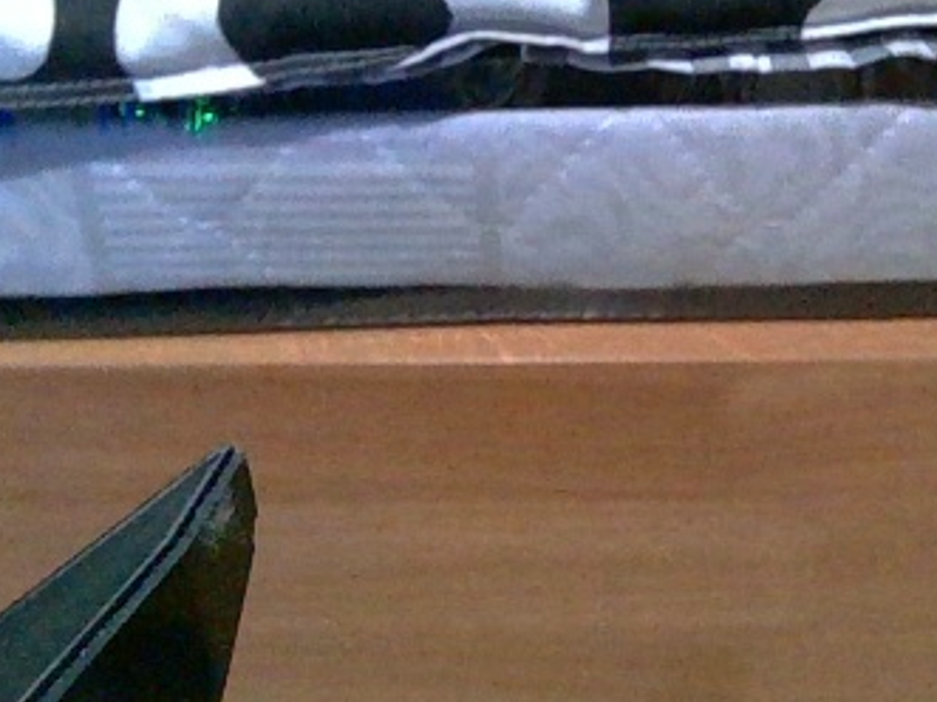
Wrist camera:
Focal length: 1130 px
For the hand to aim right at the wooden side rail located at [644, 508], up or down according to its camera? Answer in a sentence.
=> Going by the hand-eye camera, the hand must shift toward the wooden side rail located at [644, 508] down.
